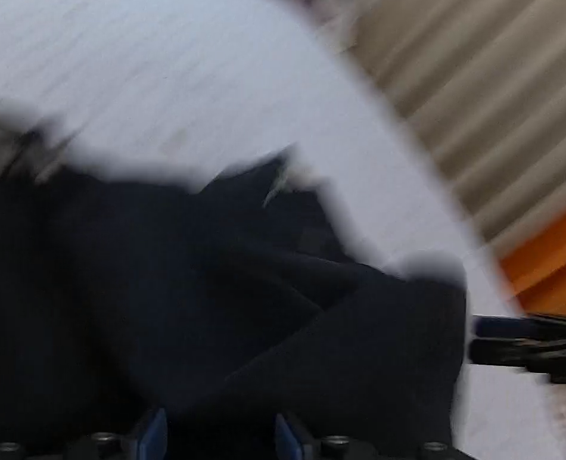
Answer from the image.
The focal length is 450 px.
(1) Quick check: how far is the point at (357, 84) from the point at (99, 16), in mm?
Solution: approx 843 millimetres
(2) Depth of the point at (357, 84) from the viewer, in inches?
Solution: 49.0 inches or so.
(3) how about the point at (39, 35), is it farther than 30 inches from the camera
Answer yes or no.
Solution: No
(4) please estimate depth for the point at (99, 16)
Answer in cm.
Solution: Estimated at 55.5 centimetres.
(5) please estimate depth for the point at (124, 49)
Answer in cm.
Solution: I'd estimate 52.7 centimetres.
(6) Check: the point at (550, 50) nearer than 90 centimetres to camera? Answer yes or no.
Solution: No
